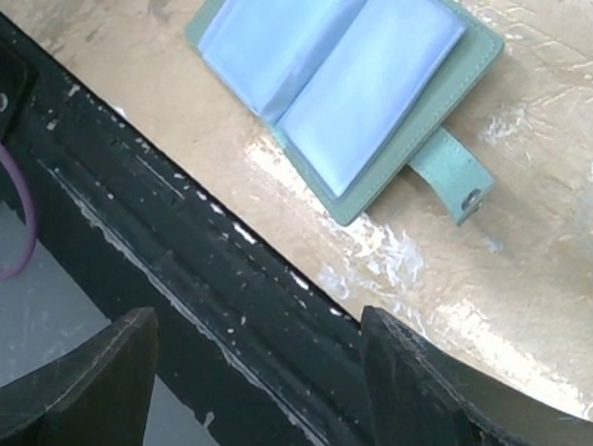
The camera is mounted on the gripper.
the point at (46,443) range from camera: 7.2 centimetres
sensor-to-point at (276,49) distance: 29.9 centimetres
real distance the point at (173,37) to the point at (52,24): 11.3 centimetres
